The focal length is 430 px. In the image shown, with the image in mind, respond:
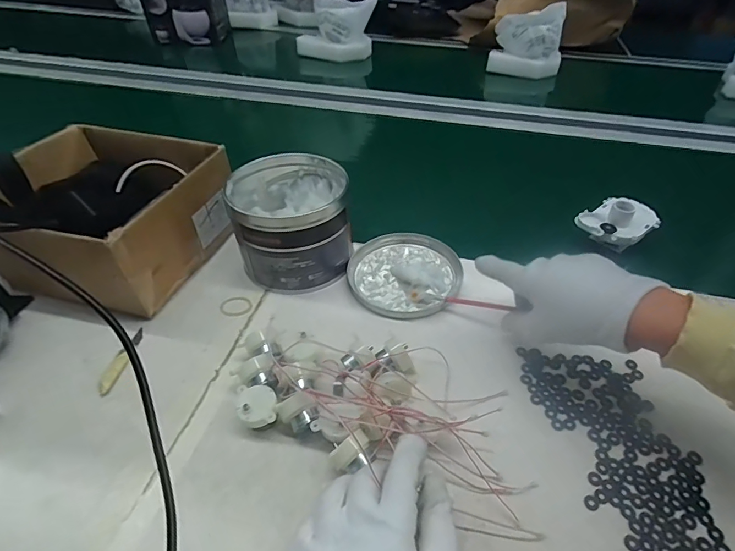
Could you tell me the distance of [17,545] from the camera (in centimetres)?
31.7

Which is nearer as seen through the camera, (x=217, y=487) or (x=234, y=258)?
(x=217, y=487)

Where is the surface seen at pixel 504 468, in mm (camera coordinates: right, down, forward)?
(107, 150, 328)

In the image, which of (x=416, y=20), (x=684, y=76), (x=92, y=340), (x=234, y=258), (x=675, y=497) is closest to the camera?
(x=675, y=497)

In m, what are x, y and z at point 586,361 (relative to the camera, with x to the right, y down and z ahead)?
(0.212, 0.083, 0.400)

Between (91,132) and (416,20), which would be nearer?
(91,132)

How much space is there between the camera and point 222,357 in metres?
0.424

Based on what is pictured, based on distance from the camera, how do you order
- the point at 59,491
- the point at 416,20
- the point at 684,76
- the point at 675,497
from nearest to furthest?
the point at 675,497 → the point at 59,491 → the point at 684,76 → the point at 416,20

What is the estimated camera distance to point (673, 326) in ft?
0.939

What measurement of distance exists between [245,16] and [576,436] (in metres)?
1.325

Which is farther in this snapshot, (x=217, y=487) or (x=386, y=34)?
(x=386, y=34)

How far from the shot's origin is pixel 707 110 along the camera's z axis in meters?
0.948

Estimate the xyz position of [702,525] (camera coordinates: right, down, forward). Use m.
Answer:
(0.242, 0.181, 0.292)

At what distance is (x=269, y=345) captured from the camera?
1.338ft

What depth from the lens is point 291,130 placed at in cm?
174.3

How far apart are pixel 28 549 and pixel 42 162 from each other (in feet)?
1.276

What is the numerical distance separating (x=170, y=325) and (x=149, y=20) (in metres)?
1.008

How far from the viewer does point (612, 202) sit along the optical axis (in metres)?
0.525

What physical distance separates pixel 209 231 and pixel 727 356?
50.0 cm

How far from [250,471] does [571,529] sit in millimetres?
244

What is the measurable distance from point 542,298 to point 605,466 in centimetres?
14.1

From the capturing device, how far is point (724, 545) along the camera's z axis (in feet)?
0.926

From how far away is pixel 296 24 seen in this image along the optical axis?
128.5 centimetres
